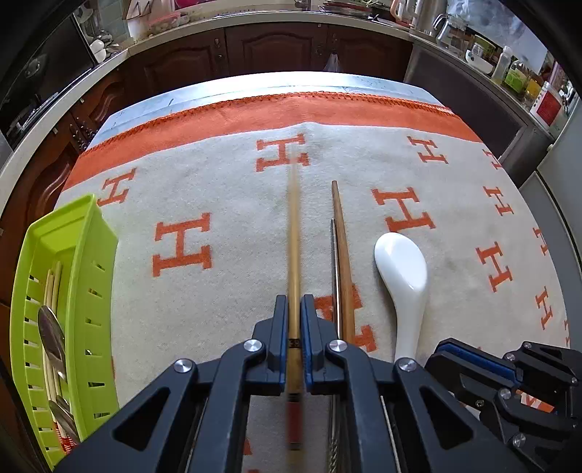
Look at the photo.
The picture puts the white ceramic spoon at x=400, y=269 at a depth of 12.3 cm.
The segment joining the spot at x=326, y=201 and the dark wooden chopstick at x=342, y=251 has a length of 4.3 cm.
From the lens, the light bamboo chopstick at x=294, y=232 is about 15.0 cm away.
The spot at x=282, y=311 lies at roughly 10.4 cm from the camera.
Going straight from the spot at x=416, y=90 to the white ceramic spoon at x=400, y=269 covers 45.0 cm.
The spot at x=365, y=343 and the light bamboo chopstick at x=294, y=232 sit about 8.5 cm from each other.
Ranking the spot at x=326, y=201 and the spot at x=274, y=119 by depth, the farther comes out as the spot at x=274, y=119.
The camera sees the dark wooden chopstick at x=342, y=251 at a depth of 14.4 cm.
